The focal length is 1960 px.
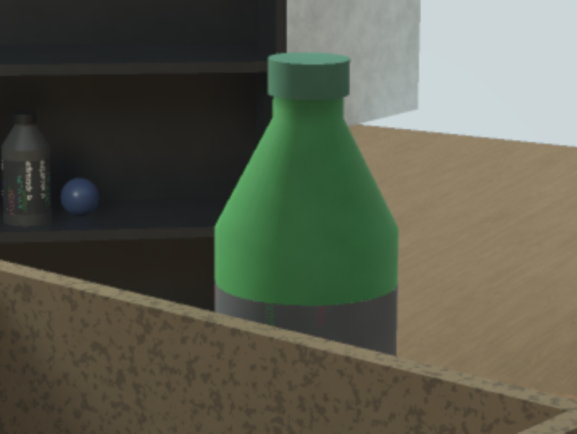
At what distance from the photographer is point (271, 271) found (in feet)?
2.322

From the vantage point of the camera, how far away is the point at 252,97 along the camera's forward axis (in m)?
2.716

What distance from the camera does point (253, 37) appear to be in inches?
106.21

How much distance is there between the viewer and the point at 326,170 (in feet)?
2.334
